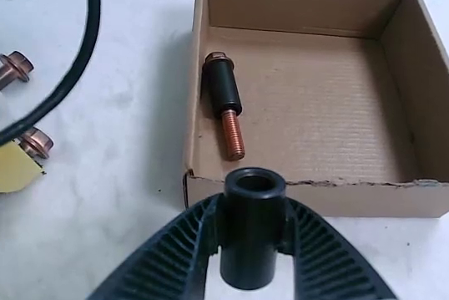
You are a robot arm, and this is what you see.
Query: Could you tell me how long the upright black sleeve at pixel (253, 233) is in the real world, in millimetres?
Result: ~44mm.
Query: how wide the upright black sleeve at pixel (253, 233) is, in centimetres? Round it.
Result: ~2cm.
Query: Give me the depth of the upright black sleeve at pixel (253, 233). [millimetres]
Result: ~125mm.
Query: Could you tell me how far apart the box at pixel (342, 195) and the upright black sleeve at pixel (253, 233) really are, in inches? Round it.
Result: ~3in.
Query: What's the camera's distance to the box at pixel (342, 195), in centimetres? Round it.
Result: ~20cm.
